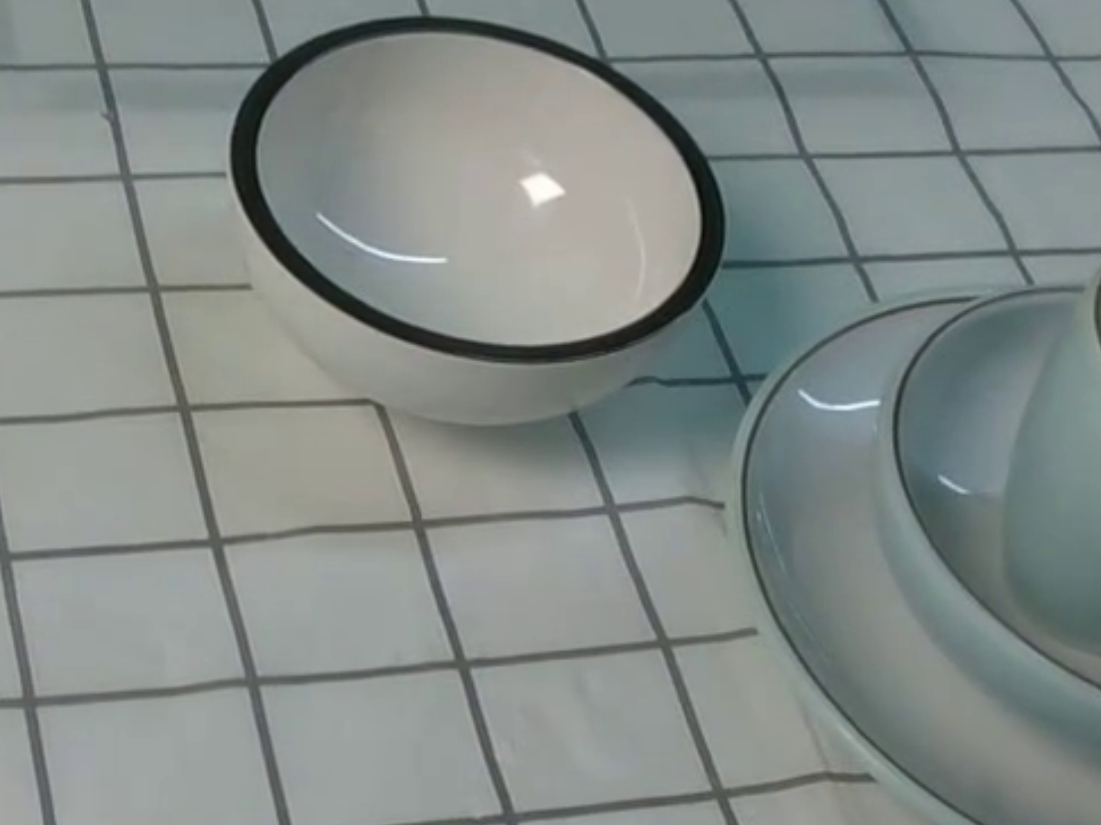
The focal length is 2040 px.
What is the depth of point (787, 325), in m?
0.53
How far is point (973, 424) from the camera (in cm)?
46.6
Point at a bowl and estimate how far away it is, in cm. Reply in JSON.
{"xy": [479, 200], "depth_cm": 49.8}
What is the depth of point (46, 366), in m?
0.48
